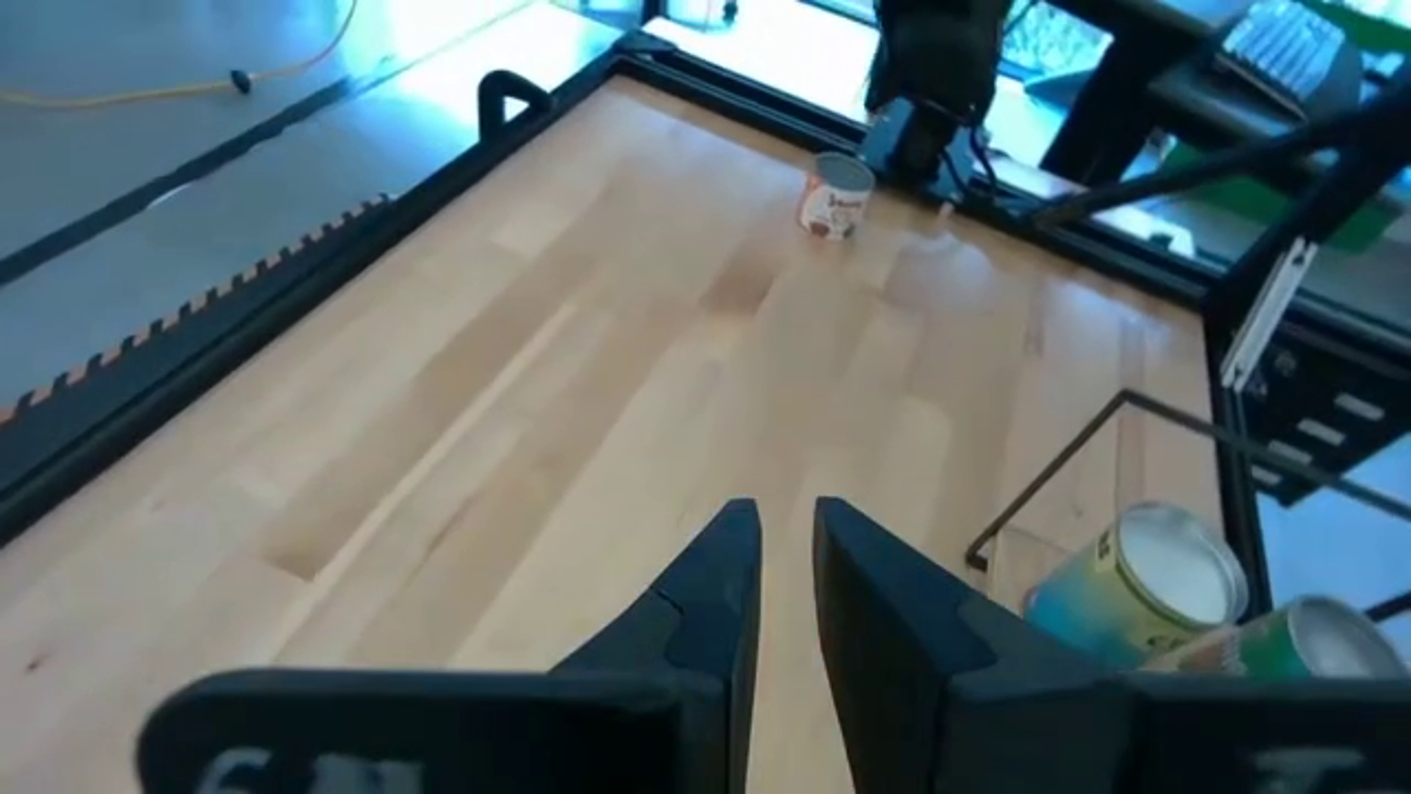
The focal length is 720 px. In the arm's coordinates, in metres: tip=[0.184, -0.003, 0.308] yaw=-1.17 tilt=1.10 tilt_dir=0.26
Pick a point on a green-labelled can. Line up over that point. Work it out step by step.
Green-labelled can: pixel (1315, 640)
Spot straight below the gripper: below the picture
Error right in the picture ≈ 0.358 m
Error up in the picture ≈ 0.095 m
Picture right, in the arm's axes = (cos(yaw), sin(yaw)) = (cos(-1.17), sin(-1.17)) = (0.390, -0.921)
Picture up, in the arm's axes = (-sin(yaw), cos(yaw)) = (0.921, 0.390)
Move = error right · picture right + error up · picture up = 0.358 · (0.390, -0.921) + 0.095 · (0.921, 0.390) = (0.227, -0.293) m
Target = tip + move = (0.184, -0.003) + (0.227, -0.293) = (0.411, -0.296) m
Distance to move = √(0.227² + (-0.293)²) = 0.371 m
Lined up before moving (within 0.02 m)? 0.371 ≥ 0.02, so no
